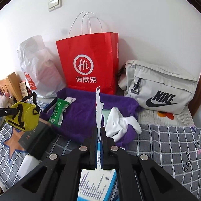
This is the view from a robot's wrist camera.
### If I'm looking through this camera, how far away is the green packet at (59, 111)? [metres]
Looks like 0.346 m.

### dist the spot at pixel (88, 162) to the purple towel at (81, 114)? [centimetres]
Around 29.9 cm, point to point.

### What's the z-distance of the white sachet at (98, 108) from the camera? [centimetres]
Roughly 13.0 cm.

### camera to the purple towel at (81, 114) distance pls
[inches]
Around 14.0 in.

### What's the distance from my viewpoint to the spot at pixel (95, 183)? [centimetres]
It's about 13.3 cm away.

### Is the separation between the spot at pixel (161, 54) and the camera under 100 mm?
No.

